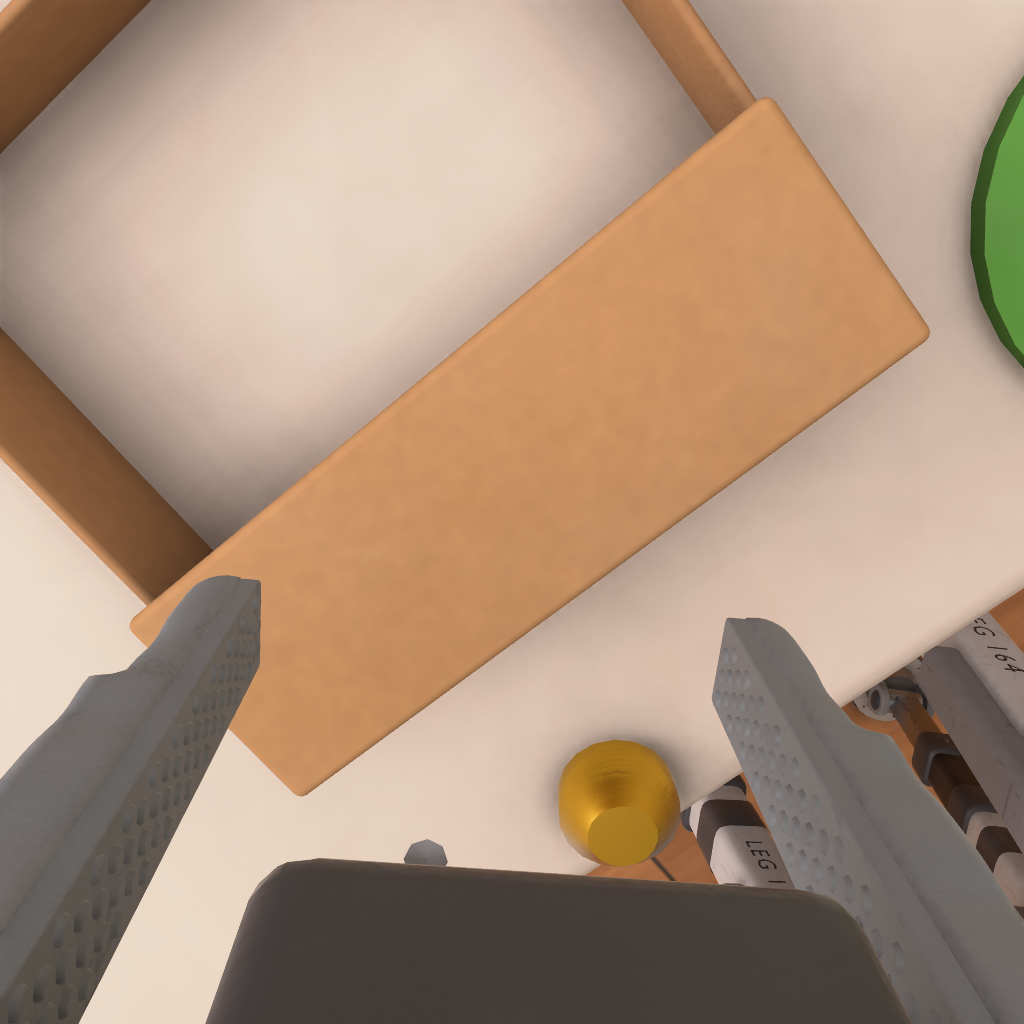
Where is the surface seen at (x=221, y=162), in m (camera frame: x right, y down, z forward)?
(-0.073, -0.088, 0.236)

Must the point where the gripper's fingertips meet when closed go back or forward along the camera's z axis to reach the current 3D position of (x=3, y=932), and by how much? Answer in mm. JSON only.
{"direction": "back", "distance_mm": 84}

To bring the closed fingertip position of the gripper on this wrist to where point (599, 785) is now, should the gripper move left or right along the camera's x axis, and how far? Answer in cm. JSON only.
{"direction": "right", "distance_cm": 2.8}

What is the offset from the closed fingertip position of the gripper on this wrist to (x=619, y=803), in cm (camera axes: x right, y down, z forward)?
(3.4, 5.9, 9.8)

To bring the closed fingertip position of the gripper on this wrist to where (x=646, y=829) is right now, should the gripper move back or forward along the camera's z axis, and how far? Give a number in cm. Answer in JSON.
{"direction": "forward", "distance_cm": 9.9}

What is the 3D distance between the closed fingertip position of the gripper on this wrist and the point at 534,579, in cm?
4.5

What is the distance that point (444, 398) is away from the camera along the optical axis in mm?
199

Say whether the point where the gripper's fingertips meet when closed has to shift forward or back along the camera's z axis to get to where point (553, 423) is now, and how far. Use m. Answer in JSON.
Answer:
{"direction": "forward", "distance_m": 0.033}

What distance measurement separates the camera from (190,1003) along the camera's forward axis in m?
0.316

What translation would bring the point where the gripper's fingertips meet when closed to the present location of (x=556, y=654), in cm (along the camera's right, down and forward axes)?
(1.6, 1.9, 10.8)

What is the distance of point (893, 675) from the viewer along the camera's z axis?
1132mm

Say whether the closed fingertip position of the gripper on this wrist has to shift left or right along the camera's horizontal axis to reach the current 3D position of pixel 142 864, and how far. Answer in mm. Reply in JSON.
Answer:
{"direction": "left", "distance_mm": 39}

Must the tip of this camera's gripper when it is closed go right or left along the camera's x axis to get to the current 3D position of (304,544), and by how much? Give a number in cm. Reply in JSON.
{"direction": "left", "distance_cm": 4.3}

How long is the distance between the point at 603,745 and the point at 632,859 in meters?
0.033

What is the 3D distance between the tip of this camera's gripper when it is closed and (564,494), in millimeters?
49

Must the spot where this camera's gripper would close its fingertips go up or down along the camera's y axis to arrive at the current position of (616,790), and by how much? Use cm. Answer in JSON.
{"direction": "down", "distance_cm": 5.6}

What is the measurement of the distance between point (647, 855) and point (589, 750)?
0.110 feet

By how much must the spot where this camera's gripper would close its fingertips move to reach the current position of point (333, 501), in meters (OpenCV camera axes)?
(-0.036, -0.025, 0.040)

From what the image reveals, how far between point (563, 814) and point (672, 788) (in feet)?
0.107

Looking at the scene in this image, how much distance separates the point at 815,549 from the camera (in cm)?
26.3
